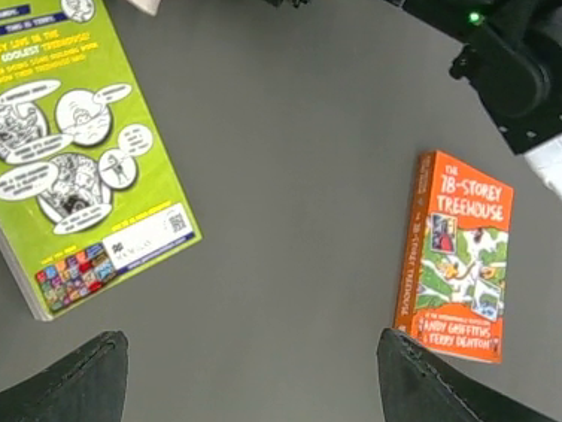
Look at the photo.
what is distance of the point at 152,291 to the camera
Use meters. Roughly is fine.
About 0.43 meters

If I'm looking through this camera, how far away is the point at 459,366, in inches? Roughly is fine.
About 25 inches

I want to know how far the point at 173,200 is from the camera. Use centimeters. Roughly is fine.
About 42 centimeters

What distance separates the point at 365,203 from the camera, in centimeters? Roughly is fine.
About 57 centimeters

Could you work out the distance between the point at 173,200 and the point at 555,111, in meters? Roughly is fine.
About 0.25 meters

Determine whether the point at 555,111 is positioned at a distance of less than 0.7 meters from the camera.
Yes

